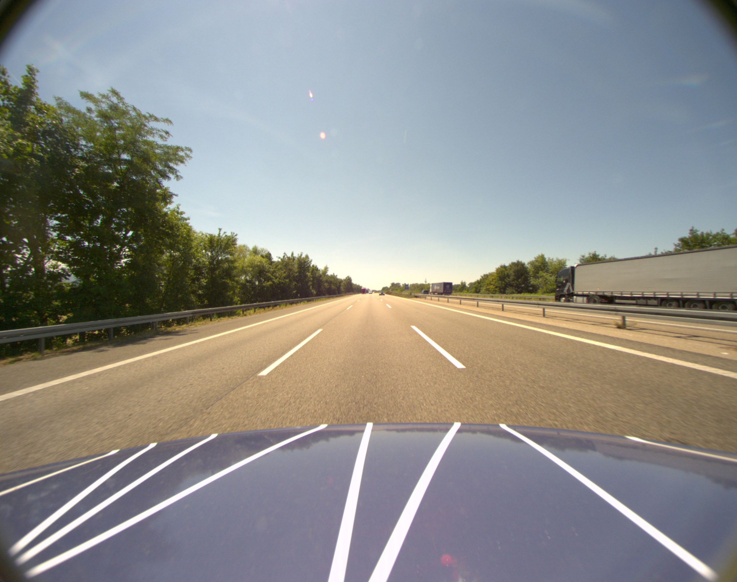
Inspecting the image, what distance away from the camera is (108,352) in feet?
26.2

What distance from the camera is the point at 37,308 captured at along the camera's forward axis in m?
9.91

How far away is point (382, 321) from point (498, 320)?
5.56m

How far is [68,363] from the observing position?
6.81 meters

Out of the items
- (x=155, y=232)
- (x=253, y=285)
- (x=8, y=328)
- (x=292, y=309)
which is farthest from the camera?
(x=253, y=285)

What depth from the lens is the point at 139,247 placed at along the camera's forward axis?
14472 millimetres

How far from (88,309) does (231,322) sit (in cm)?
603

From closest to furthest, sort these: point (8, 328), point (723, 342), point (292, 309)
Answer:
1. point (723, 342)
2. point (8, 328)
3. point (292, 309)

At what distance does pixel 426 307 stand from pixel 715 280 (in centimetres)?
1690

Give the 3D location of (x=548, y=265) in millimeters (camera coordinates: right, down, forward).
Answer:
(36548, -5741, 52884)

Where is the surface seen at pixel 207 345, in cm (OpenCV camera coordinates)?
(-548, 173, 875)

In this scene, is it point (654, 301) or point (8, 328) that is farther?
point (654, 301)

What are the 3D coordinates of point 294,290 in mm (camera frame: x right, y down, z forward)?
(-13590, -576, 46638)

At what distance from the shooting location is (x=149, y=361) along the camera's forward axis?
7.09 meters

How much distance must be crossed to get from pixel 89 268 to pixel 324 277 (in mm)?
61667

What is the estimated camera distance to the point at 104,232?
12.1m

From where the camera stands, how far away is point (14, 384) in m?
5.24

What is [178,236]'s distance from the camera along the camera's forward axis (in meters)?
15.6

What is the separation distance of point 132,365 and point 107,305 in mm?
8699

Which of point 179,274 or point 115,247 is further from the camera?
point 179,274

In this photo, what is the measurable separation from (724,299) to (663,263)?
3944 millimetres

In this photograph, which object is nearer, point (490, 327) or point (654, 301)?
point (490, 327)

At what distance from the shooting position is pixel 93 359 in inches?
285
